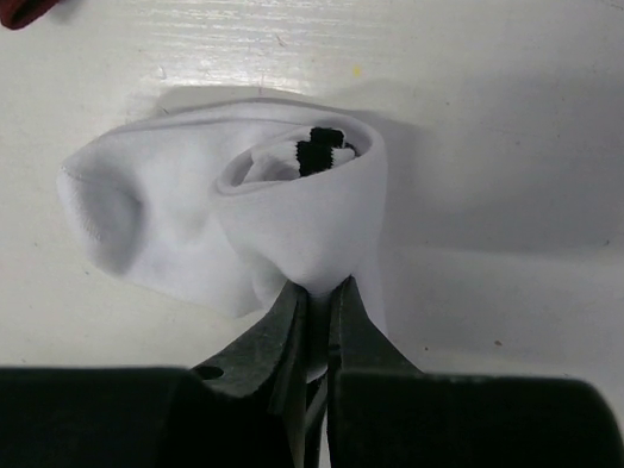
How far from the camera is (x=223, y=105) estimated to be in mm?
152

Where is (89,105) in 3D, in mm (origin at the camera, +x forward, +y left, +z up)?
(167, 77, 45)

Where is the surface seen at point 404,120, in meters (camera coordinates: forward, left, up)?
(0.138, -0.028, 0.034)

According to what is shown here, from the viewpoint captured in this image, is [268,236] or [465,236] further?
[465,236]

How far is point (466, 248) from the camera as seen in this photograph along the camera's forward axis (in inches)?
6.17

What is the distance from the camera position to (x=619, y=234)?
0.454 feet

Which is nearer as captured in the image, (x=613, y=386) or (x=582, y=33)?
(x=582, y=33)

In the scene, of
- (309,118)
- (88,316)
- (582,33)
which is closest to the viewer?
(582,33)

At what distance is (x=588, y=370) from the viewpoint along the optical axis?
0.563 ft

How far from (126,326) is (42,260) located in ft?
0.162

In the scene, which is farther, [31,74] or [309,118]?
[31,74]

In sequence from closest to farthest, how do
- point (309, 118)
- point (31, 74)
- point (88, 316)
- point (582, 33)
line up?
point (582, 33) < point (309, 118) < point (31, 74) < point (88, 316)

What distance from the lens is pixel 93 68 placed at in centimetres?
15.8

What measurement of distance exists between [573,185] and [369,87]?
6.7cm

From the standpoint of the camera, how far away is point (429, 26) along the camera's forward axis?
4.80 inches

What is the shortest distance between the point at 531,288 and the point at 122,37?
0.520ft

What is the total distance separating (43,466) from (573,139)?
13.9 cm

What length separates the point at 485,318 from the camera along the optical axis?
17.1cm

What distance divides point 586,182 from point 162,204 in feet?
0.460

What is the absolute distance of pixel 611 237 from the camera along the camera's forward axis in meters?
0.140

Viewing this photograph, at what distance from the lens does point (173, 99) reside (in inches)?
6.16

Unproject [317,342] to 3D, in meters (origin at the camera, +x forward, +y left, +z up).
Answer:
(0.113, -0.001, -0.026)

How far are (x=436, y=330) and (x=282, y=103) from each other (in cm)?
10.4
